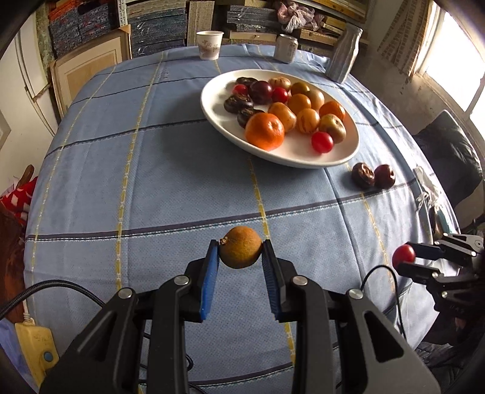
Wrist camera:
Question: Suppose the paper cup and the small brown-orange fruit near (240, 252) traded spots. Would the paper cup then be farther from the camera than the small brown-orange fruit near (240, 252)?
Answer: no

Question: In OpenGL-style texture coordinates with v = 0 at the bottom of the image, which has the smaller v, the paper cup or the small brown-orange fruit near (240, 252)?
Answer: the small brown-orange fruit

